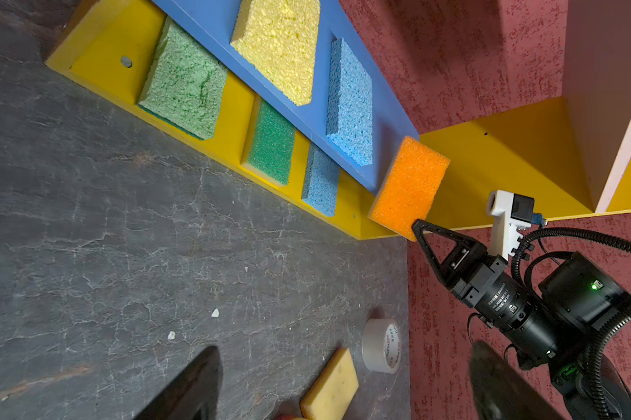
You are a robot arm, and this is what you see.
**For alignment with the light green sponge seen at (185, 79), how much vertical motion in the tool frame does the gripper need, in centimetres? Answer in JSON. Use signs: + is up.**
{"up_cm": 5.0}

**Up or down, in the image from the gripper's camera, to point the fingers at the tan sponge seen at (275, 32)? Answer in JSON.**
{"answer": "up"}

**Does the tan sponge seen at (275, 32) lie left or right of the jaws? Answer in JSON.**
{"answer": "left"}

